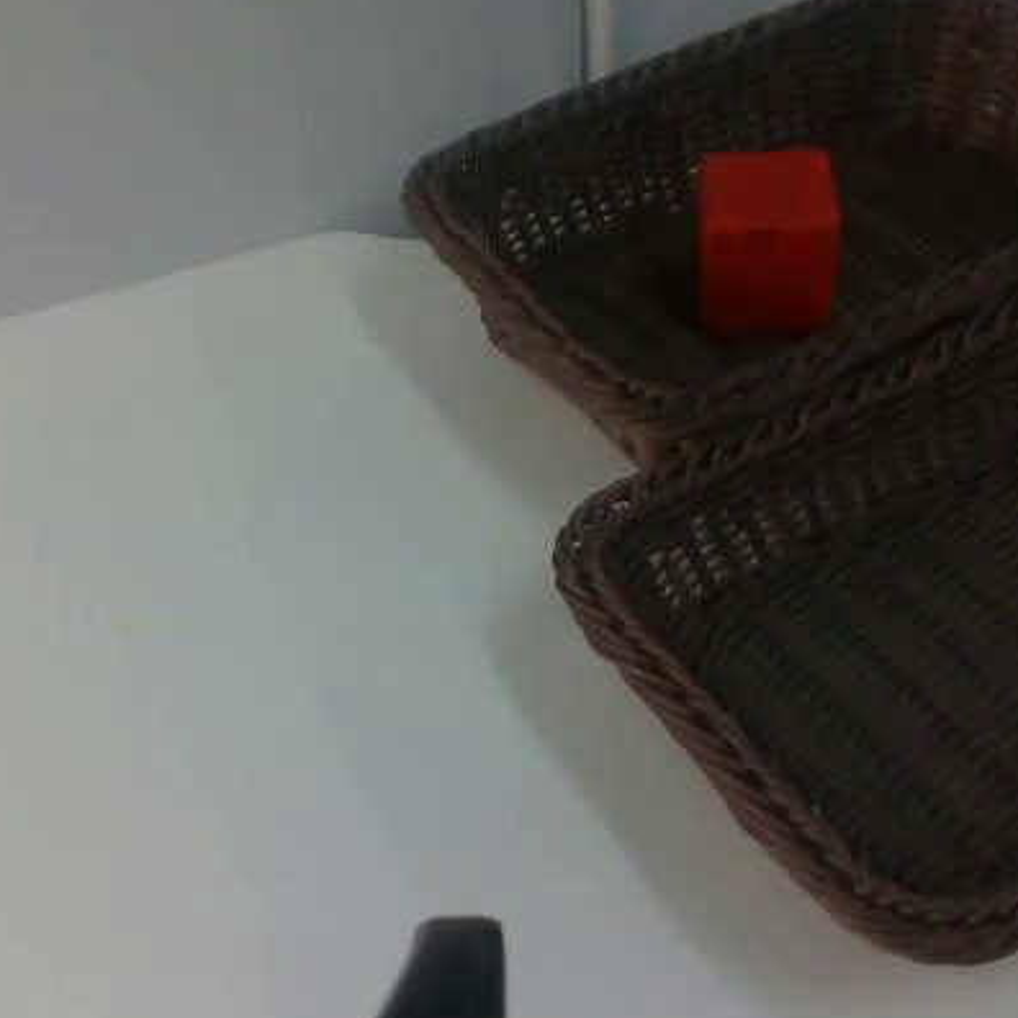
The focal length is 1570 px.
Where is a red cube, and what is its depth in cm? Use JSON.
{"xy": [772, 237], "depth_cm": 58.6}
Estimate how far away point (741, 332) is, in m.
0.621
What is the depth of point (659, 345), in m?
0.627
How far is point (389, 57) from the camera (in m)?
0.672
